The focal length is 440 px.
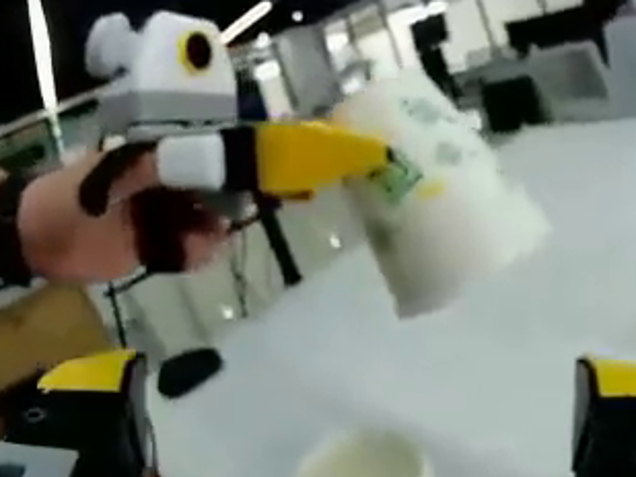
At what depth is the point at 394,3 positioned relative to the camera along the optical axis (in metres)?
5.075

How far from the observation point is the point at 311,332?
22.65 inches

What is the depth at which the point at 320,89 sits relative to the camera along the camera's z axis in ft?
17.946

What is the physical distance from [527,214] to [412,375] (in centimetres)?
31.5

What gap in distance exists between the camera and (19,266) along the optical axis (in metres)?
0.228

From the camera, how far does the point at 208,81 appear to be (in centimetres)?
23.0

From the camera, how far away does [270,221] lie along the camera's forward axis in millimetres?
838

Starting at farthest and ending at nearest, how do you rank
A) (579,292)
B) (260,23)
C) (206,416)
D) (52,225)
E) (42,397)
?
(260,23) > (206,416) > (579,292) > (52,225) > (42,397)

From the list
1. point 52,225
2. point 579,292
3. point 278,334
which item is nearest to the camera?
point 52,225

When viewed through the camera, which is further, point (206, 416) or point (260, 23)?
point (260, 23)

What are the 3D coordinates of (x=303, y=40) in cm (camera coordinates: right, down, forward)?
(-22.2, -261.1, 537.1)

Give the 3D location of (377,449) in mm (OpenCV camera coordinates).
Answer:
(30, 119, 223)

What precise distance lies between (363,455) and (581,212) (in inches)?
21.02

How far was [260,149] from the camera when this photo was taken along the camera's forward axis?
158 millimetres

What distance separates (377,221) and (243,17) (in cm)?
585.1

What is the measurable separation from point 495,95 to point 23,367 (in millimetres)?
4582

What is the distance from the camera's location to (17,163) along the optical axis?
482.0 cm

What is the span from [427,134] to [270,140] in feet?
0.186

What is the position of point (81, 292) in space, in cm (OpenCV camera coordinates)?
(-106.2, 27.9, 176.0)

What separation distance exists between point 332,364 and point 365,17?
565.0cm

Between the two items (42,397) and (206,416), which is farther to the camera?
(206,416)

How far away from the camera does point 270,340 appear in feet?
1.940
